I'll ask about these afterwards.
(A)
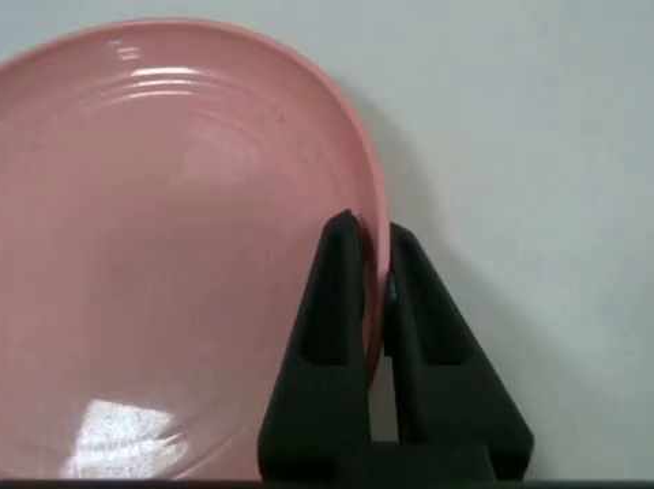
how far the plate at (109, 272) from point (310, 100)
I'd say 3.3 inches.
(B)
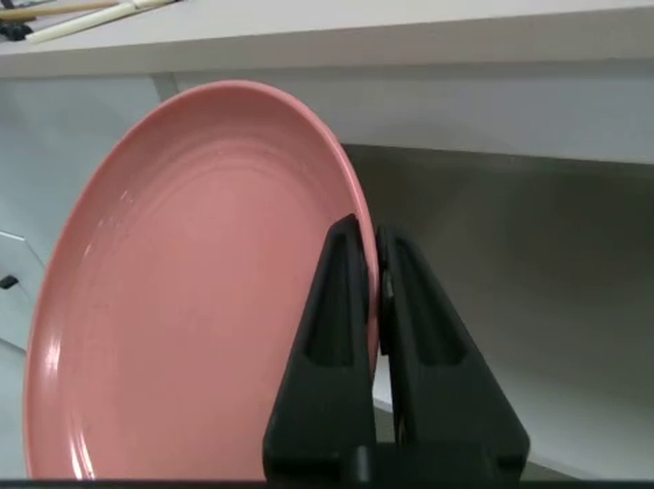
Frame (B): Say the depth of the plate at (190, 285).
It's roughly 6.6 inches from the lens.
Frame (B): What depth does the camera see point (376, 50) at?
Estimated at 7.6 inches.
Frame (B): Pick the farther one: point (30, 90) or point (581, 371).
Point (581, 371), by depth.
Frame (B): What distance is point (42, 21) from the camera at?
Roughly 18.8 inches.
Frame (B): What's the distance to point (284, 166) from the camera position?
The depth is 5.9 inches.
